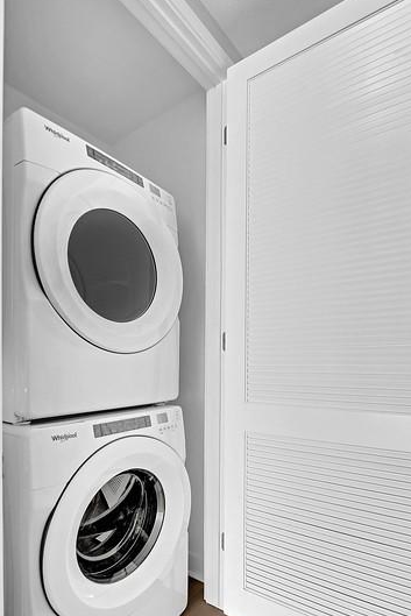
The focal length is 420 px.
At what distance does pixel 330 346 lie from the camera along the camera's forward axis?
1383 mm

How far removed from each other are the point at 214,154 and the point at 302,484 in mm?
1355

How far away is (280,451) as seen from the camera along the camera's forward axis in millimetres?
1457

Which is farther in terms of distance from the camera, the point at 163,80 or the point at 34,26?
the point at 163,80

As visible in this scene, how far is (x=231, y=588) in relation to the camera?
1.52 metres

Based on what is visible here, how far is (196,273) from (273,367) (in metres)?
0.63

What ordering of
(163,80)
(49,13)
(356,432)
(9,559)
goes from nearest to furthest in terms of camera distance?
(9,559) < (356,432) < (49,13) < (163,80)

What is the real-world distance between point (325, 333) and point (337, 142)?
0.61m

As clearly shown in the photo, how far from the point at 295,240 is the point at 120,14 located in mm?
1034

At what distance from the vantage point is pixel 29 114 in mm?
1249

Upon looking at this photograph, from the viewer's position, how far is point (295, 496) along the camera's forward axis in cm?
140

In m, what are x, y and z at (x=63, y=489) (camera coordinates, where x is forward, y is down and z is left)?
(1.11, 0.50, 0.39)

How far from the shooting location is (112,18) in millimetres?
1623

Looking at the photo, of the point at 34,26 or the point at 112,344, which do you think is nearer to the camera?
the point at 112,344

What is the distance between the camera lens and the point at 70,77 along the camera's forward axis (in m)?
1.86

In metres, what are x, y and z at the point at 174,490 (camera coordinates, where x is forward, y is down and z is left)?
(1.49, 0.67, 0.12)

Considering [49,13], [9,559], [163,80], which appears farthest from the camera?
[163,80]

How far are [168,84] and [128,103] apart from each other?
0.68ft

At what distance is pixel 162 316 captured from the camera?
1.57 meters

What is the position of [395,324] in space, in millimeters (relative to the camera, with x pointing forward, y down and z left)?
(1266, 54, -557)

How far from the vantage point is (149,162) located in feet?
7.14

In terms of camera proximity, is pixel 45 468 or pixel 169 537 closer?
pixel 45 468

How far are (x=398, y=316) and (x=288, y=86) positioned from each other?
0.89m
